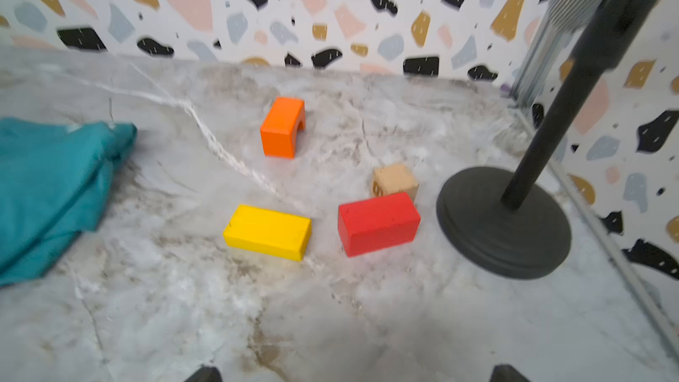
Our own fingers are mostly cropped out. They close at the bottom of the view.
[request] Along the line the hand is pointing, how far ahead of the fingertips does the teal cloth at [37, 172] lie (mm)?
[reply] approximately 150 millimeters
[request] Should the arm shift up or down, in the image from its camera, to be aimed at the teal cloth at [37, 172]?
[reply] up
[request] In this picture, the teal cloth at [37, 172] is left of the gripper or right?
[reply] left
